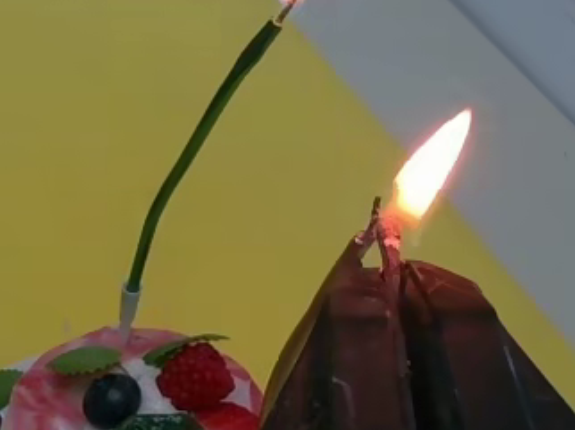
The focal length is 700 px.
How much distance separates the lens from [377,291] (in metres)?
0.083

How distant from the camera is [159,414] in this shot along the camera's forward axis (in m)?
0.178

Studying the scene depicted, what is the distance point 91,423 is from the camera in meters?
0.178

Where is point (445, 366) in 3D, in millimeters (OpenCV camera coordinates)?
(16, 15, 69)

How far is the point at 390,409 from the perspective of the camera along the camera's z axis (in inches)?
2.56

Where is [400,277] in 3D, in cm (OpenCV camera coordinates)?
(1.5, 0.8, 9.1)

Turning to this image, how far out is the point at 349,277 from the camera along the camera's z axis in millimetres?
88

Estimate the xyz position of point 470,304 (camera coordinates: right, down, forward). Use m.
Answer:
(0.021, 0.010, 0.078)

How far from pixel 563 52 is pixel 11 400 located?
65.1cm

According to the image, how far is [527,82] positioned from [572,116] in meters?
0.057

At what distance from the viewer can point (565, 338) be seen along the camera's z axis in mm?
434

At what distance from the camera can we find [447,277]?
0.279 ft

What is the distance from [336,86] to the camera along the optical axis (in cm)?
51.4

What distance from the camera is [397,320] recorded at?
0.077 m
